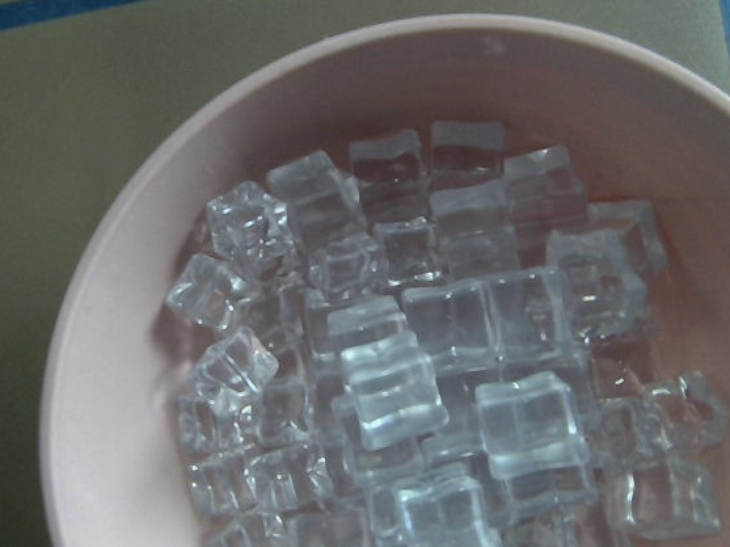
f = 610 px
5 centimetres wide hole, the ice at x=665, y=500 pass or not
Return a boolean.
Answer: true
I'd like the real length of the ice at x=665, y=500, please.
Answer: 3.2 centimetres
